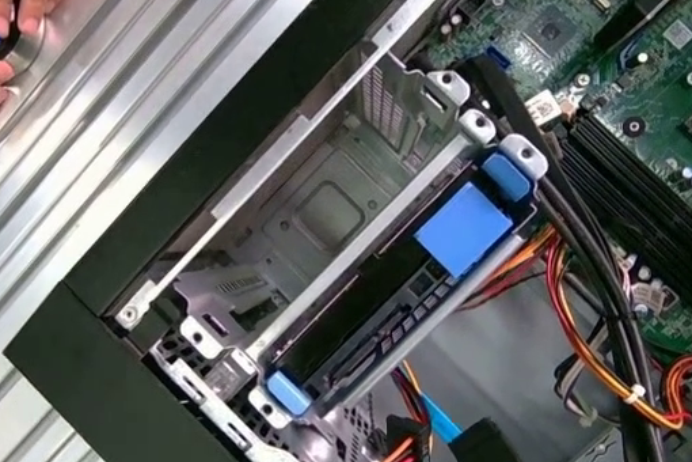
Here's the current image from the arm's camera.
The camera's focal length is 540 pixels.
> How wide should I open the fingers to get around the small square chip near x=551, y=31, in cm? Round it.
Approx. 2 cm
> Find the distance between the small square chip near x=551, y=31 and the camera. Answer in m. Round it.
Approx. 0.30 m
